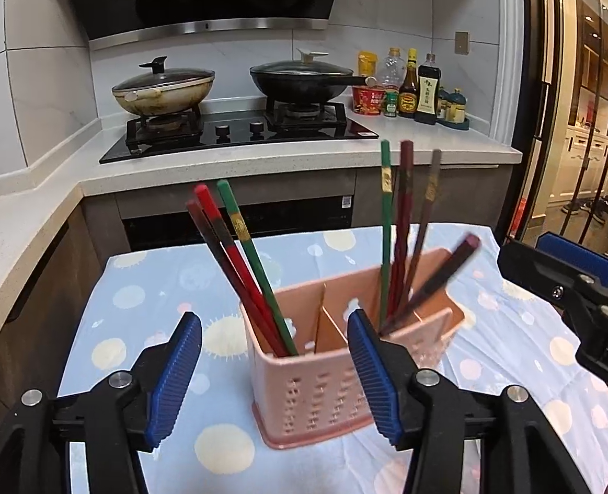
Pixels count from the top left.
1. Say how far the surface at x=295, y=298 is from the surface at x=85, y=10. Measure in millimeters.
They're about 1150 millimeters apart.
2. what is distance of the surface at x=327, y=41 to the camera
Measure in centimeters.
Around 107.9 centimeters.
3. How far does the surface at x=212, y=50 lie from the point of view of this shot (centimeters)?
Depth: 98.6 centimeters.
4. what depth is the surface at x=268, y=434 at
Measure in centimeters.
It's roughly 24.3 centimeters from the lens.
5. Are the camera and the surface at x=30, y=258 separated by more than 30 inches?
No
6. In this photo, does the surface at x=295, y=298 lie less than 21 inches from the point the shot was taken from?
Yes
